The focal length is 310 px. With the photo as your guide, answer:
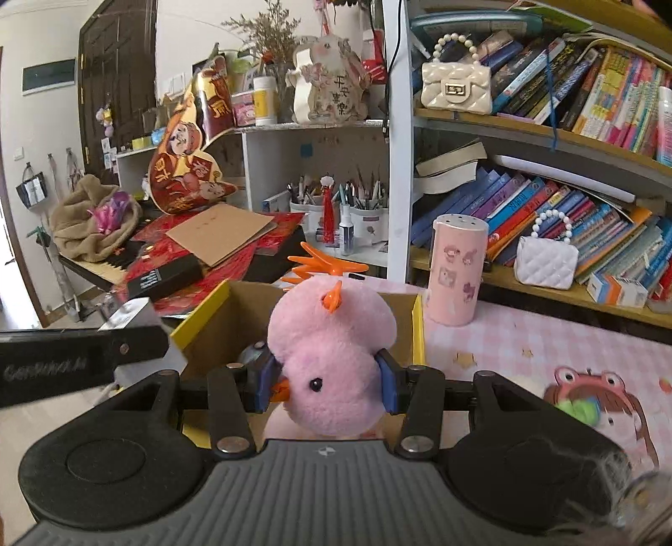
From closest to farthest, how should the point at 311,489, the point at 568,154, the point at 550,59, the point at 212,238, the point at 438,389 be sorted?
the point at 311,489, the point at 438,389, the point at 550,59, the point at 568,154, the point at 212,238

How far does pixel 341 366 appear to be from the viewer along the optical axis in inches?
4.31

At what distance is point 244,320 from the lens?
0.405 meters

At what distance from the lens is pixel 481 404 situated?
0.069m

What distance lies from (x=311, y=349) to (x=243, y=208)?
2.631 feet

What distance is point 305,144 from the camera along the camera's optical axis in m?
0.931

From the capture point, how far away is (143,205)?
1.064m

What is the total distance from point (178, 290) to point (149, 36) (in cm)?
145.2

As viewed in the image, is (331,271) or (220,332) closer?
(331,271)

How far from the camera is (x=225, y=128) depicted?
733mm

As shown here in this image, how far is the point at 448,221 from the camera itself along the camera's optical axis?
17.44 inches

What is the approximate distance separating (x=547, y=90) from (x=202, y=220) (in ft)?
2.778

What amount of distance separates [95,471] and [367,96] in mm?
702

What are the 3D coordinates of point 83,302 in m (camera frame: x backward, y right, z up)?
(-1.962, -1.924, -0.187)

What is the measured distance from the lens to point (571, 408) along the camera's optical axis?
24.7cm

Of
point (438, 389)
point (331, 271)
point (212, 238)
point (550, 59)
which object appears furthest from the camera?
point (212, 238)

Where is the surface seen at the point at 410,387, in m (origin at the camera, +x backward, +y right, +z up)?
(-0.096, 0.028, -0.036)

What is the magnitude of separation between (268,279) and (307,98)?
360mm

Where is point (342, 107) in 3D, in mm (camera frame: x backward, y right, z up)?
(-538, 36, 328)

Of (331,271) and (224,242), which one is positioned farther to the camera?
(224,242)

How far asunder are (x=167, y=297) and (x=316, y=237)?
40.3cm

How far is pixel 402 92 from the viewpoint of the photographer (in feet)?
1.513

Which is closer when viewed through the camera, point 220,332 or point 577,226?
point 220,332
